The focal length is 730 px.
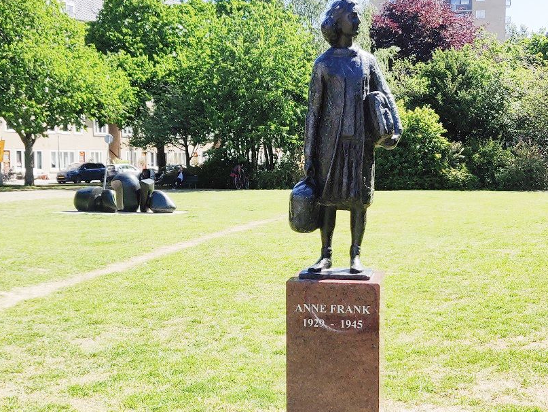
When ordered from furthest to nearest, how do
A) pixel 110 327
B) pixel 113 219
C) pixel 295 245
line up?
pixel 113 219
pixel 295 245
pixel 110 327

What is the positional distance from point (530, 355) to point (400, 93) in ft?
110

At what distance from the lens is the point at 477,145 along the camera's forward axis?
38.4m

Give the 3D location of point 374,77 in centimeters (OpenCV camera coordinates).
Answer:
(74, -95, 545)

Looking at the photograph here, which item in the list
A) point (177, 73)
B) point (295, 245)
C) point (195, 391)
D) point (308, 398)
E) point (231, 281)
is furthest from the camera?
point (177, 73)

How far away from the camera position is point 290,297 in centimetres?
497

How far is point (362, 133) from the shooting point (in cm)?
535

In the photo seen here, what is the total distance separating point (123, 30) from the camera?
168 ft

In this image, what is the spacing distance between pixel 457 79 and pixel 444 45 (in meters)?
12.5

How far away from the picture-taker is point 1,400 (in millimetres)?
6400

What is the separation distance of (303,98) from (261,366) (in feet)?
112

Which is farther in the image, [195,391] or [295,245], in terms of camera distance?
[295,245]

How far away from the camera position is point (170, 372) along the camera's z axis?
7.08m

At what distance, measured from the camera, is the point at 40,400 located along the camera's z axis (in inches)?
250

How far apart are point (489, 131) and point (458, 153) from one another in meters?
2.98

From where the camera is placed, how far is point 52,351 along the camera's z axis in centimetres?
784

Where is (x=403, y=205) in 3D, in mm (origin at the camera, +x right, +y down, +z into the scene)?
(4570, -12, 26003)

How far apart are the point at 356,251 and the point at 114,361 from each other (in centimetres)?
324

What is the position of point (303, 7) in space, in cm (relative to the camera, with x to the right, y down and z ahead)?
(171, -1164, 4321)

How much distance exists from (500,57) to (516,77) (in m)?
3.16

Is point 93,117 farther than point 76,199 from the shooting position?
Yes

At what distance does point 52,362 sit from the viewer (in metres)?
7.47

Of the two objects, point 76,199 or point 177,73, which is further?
point 177,73
